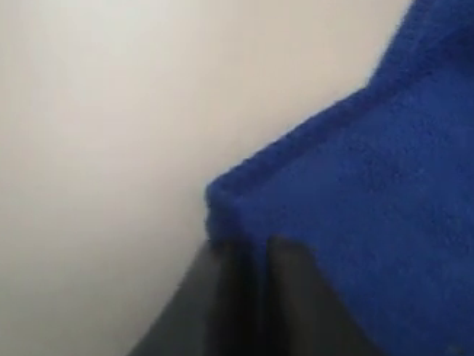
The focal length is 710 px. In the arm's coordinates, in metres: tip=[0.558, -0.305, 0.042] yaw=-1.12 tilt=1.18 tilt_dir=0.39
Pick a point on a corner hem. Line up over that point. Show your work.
Corner hem: pixel (221, 201)
Where the gripper would land: (233, 349)
Gap right in the image ≈ -0.003 m
Gap up in the image ≈ 0.034 m
Image right, in the arm's axes = (cos(yaw), sin(yaw)) = (cos(-1.12), sin(-1.12)) = (0.436, -0.900)
Image up, in the arm's axes = (-sin(yaw), cos(yaw)) = (0.900, 0.436)
Move = gap right * image right + gap up * image up = -0.003 * (0.436, -0.900) + 0.034 * (0.900, 0.436) = (0.029, 0.018) m
Goal = tip + move = (0.558, -0.305) + (0.029, 0.018) = (0.587, -0.287) m
Distance to move = sqrt(0.029^2 + 0.018^2) = 0.034 m
Lined up before moving (within 0.02 m)? 0.034 >= 0.02, so no
